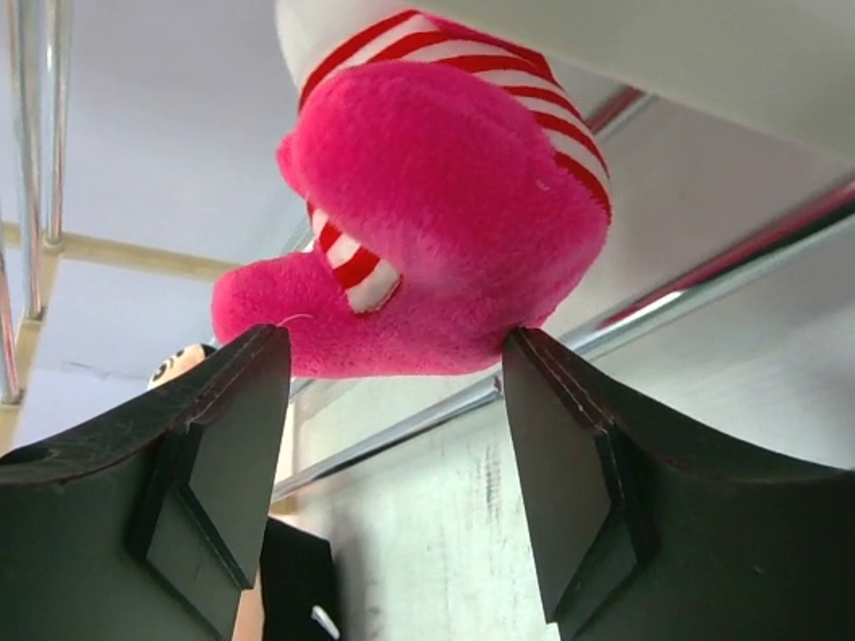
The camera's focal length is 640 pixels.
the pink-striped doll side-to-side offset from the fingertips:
12 mm to the right
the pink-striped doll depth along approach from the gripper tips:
7 mm
